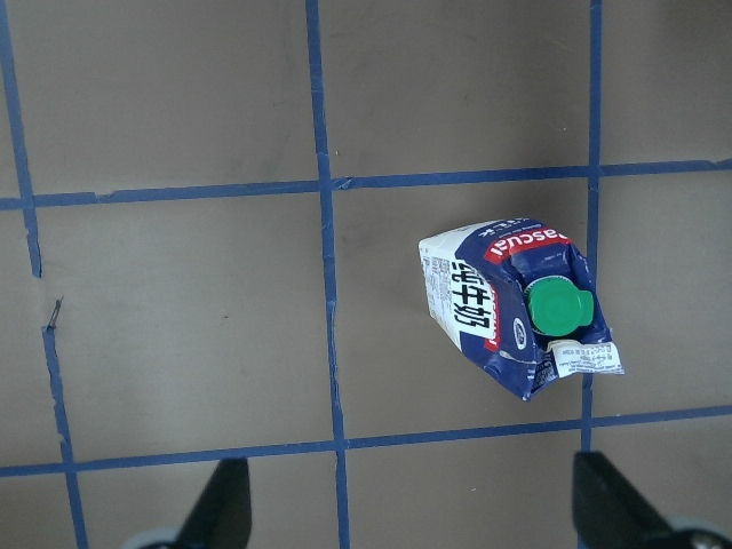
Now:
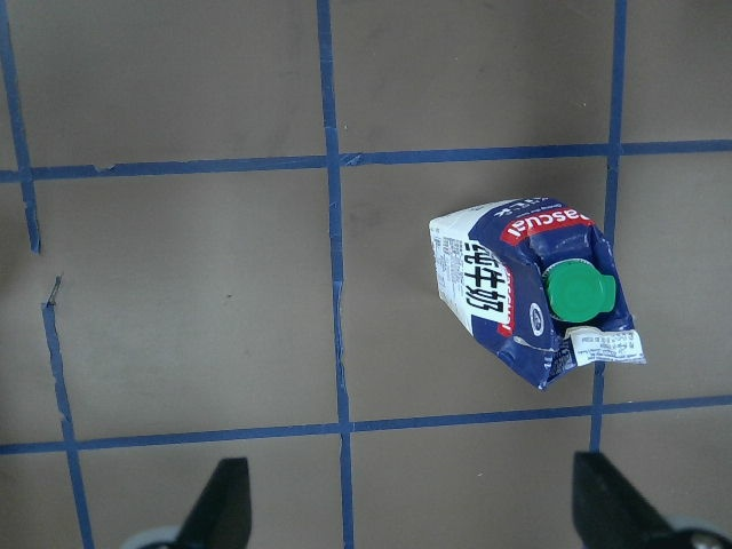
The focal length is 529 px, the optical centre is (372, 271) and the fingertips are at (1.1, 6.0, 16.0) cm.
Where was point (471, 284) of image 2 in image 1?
[459, 301]
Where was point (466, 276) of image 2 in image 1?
[453, 294]
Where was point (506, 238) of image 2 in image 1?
[489, 257]
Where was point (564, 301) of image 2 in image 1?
[545, 316]
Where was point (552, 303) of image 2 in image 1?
[534, 318]
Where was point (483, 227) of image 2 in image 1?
[468, 246]
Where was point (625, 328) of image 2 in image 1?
[603, 341]
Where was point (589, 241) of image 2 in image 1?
[567, 259]
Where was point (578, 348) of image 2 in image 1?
[559, 360]
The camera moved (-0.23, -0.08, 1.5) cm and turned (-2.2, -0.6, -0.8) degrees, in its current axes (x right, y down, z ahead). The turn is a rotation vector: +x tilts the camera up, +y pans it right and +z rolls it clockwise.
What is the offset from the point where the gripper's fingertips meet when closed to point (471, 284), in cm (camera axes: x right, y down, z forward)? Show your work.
In image 1: (459, 301)
Lens distortion: small
Corrected for the turn = (459, 301) rotated by (2.2, 0.6, 0.8) degrees = (464, 282)
Parallax in x = 464 - 471 = -7 px, too small to triangulate
Estimated depth ≈ 34.9 cm
Right of the camera = (x - centre x) × depth / focal length = (471 - 372) × 34.9 / 529 = 6.5 cm
Down from the camera = (y - centre y) × depth / focal length = (284 - 271) × 34.9 / 529 = 0.9 cm
From the fingertips = (right, down, depth) - fingertips = (6.5, 0.9, 34.9) - (1.1, 6.0, 16.0) = (5.4, -5.1, 18.9) cm
If I closed now, would that point be between the fingertips? no
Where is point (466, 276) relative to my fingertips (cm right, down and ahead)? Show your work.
In image 1: (453, 294)
Lens distortion: small
Corrected for the turn = (453, 294) rotated by (2.2, 0.6, 0.8) degrees = (458, 275)
Parallax in x = 458 - 466 = -8 px, too small to triangulate
Estimated depth ≈ 35.5 cm
Right of the camera = (x - centre x) × depth / focal length = (466 - 372) × 35.5 / 529 = 6.3 cm
Down from the camera = (y - centre y) × depth / focal length = (276 - 271) × 35.5 / 529 = 0.3 cm
From the fingertips = (right, down, depth) - fingertips = (6.3, 0.3, 35.5) - (1.1, 6.0, 16.0) = (5.2, -5.7, 19.5) cm
If I closed now, would that point be between the fingertips? no
